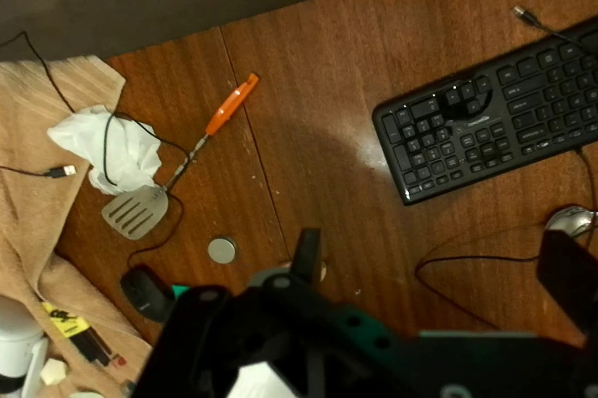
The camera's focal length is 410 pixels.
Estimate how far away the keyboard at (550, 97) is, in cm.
50.1
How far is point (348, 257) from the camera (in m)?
0.602
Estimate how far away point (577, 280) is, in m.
0.133
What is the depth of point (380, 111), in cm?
51.3
